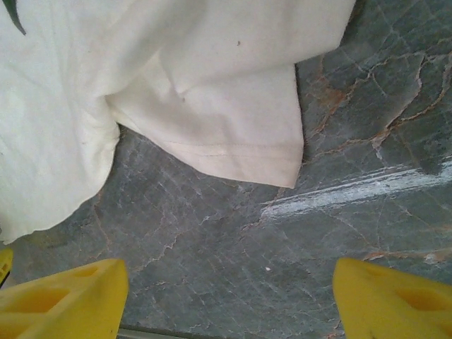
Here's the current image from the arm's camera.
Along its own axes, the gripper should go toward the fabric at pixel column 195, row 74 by 0.8 inches to the left and 2.0 inches up.
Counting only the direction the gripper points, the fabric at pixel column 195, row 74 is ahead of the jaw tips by 3.7 inches.
